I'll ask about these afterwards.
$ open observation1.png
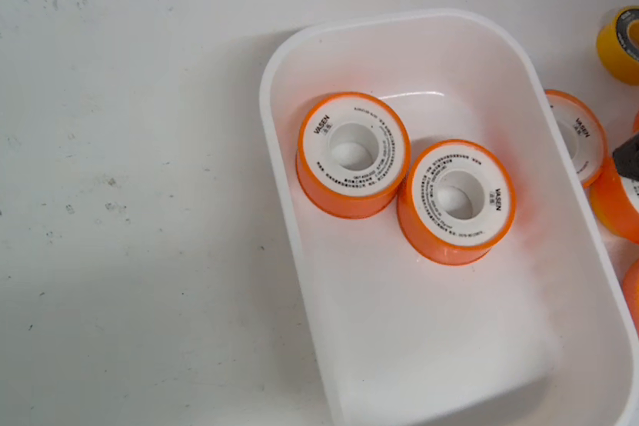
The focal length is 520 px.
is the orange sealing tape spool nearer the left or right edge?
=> right
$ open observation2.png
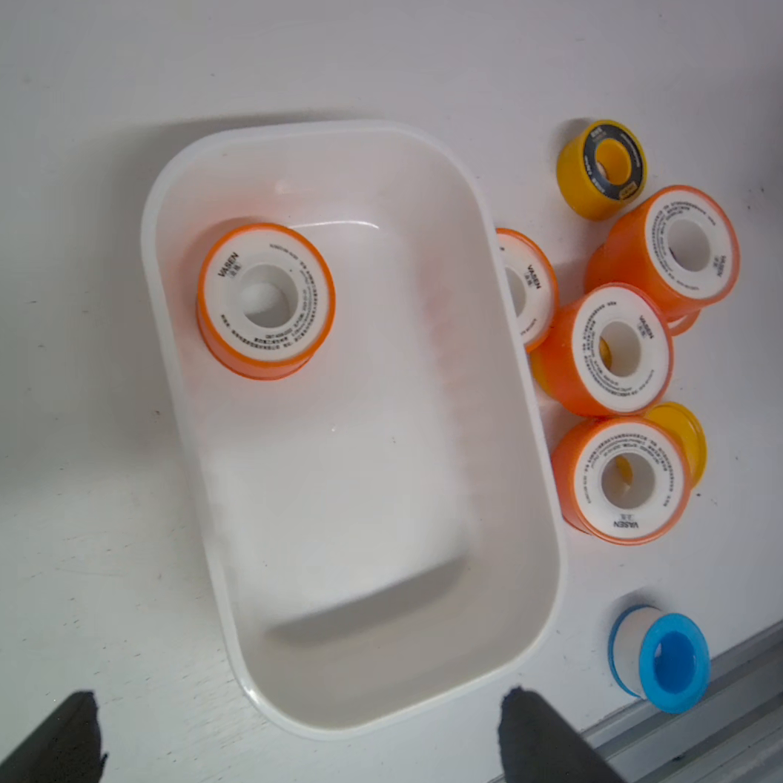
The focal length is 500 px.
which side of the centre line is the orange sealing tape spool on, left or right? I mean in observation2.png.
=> left
